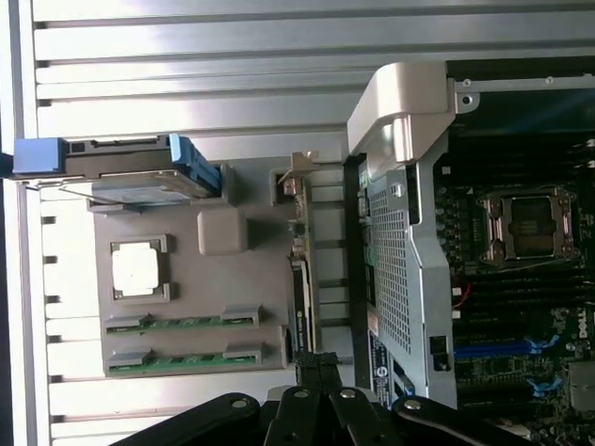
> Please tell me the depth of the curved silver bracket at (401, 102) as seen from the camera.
0.215 m
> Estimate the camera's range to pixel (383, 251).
0.291 m
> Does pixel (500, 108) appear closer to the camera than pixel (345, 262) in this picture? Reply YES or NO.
YES
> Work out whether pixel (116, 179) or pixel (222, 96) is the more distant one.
pixel (222, 96)
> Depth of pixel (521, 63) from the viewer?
0.216 m
